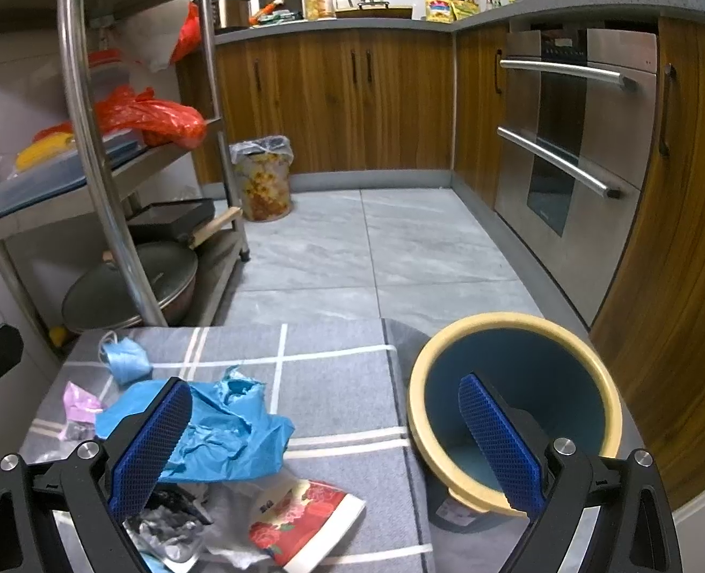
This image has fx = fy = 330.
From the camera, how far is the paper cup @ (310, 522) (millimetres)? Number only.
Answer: 212
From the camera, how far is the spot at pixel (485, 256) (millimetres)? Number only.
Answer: 1012
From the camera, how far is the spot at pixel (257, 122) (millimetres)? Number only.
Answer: 1265
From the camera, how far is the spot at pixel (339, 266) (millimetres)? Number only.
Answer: 983
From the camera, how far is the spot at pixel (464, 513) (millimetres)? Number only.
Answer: 296
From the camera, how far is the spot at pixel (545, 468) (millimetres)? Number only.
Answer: 60
